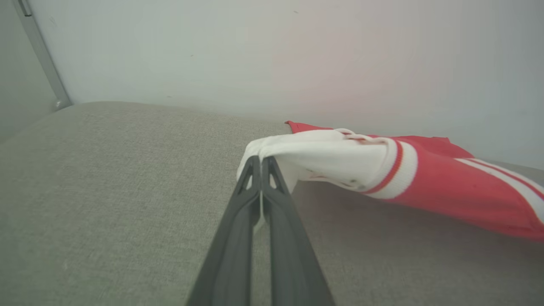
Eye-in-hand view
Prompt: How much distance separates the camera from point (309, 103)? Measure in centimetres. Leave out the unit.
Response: 51.1

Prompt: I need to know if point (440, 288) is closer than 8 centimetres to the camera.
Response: Nope.

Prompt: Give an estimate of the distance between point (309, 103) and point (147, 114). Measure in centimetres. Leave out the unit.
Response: 34.8

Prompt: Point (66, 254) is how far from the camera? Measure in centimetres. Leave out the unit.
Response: 15.6

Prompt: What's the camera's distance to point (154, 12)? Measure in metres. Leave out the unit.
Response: 0.403

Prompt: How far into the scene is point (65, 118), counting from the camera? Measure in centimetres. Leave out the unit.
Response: 29.9

